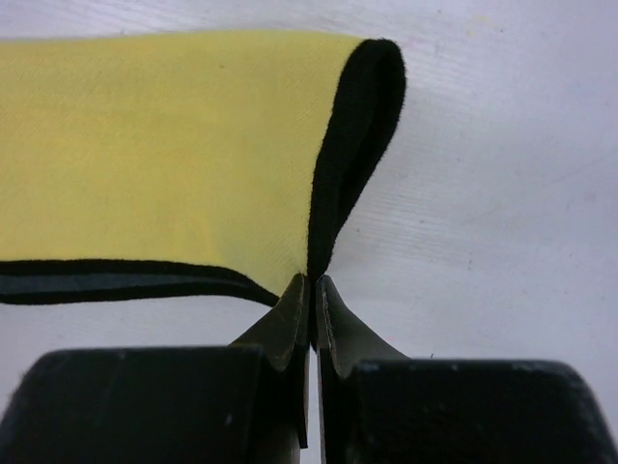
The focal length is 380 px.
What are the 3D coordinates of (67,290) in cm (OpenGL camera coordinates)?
(-16.5, -3.5, -24.9)

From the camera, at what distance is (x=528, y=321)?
0.879ft

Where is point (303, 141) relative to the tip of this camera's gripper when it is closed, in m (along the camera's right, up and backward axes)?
(-0.006, 0.072, -0.062)

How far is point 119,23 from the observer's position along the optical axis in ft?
0.646

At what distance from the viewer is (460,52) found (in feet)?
0.672

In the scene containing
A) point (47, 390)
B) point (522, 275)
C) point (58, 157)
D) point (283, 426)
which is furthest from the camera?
point (522, 275)

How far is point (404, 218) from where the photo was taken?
239 mm

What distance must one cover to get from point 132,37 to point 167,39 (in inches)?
0.74

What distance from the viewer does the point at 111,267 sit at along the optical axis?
243 mm

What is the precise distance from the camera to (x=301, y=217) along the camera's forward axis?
222mm

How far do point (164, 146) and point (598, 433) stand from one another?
22.9cm

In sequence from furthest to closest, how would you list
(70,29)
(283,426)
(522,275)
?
(522,275), (70,29), (283,426)

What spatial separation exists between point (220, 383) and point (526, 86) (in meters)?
0.240

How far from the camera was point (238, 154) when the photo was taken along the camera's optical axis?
218 mm

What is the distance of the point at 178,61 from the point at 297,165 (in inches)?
3.29

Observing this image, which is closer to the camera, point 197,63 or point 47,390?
point 47,390

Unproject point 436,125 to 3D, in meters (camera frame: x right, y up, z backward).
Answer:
(0.069, 0.065, -0.219)

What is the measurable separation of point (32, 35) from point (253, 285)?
182 mm

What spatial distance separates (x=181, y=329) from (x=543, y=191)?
25.5cm

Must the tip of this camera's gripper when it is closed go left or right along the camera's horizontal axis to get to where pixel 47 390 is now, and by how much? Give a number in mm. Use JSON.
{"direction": "left", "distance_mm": 21}

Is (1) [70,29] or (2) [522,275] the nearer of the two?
(1) [70,29]

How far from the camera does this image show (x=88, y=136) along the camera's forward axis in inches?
8.53

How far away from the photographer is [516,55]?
0.675 ft

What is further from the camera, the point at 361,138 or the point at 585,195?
the point at 585,195

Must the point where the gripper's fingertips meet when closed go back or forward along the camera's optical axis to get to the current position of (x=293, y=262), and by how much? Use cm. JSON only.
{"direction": "forward", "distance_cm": 7.9}

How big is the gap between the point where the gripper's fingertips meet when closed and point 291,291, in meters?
0.028

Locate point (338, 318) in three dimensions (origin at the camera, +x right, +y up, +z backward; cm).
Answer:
(0.6, -2.1, -9.8)
